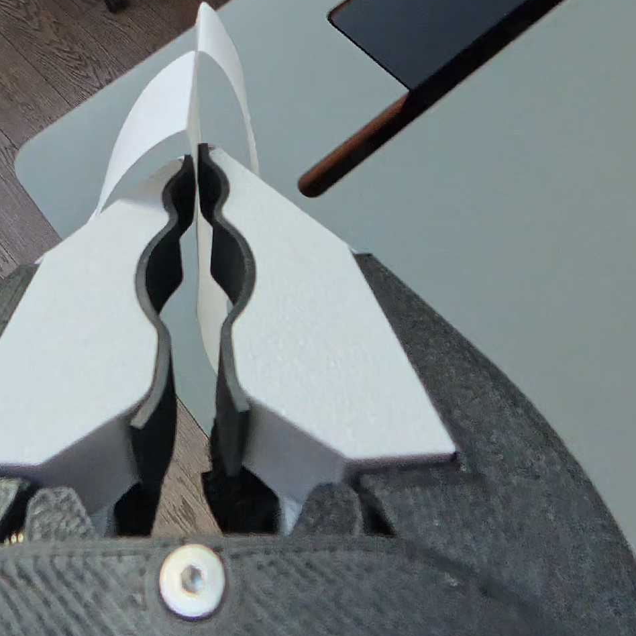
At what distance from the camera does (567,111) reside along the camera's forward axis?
0.415 meters

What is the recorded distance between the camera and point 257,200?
0.109 meters

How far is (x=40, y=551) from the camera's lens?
0.176 feet

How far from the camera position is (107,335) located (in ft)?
0.257

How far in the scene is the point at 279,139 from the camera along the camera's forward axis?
1.259 feet

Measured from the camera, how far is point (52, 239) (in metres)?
1.085

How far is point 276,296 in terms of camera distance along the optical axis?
0.090 m

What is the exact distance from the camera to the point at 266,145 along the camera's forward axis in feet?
1.252

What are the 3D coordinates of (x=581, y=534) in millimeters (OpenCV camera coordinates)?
(26, 21, 71)

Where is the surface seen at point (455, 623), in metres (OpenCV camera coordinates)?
(0.010, 0.025, 0.058)

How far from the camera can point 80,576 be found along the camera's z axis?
5.3 cm
